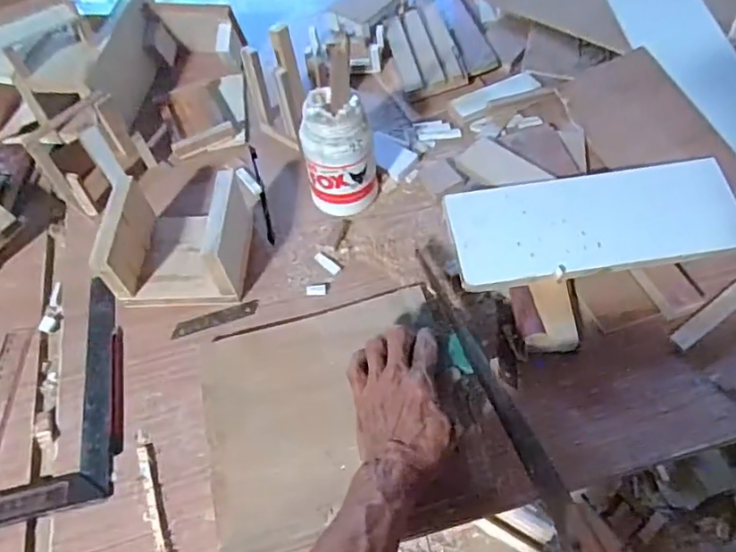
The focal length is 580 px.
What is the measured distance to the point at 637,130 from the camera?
710 millimetres

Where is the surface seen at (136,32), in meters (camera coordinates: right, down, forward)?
(-0.321, -0.337, 0.799)

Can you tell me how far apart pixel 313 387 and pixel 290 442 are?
0.054m

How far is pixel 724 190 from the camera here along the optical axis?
61.3 cm

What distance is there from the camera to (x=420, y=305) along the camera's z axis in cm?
58.9

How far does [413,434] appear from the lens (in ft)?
1.515

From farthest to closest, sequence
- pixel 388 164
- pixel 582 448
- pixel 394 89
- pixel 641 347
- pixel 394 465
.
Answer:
pixel 394 89 > pixel 388 164 > pixel 641 347 > pixel 582 448 > pixel 394 465

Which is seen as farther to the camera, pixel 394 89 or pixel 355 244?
pixel 394 89

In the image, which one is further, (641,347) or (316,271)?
(316,271)

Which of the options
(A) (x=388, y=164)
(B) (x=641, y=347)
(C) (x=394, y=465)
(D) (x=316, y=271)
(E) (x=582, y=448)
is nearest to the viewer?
(C) (x=394, y=465)

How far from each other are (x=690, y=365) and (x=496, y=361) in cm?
18.4

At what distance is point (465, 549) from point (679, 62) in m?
0.945

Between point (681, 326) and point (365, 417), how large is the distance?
32.7 centimetres

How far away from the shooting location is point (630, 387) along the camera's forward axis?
54.5 cm

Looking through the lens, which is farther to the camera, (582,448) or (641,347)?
(641,347)

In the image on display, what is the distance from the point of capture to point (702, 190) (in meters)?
0.614

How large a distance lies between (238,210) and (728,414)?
52.1cm

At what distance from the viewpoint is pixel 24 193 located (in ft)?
2.376

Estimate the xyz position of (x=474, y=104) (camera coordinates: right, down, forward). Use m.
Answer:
(0.139, -0.223, 0.752)

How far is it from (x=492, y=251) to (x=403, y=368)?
17.1cm

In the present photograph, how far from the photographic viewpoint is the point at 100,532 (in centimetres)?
50.0

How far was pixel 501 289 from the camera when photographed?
0.606 metres

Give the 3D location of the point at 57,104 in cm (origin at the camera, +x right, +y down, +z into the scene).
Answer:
(-39.6, -21.8, 73.6)
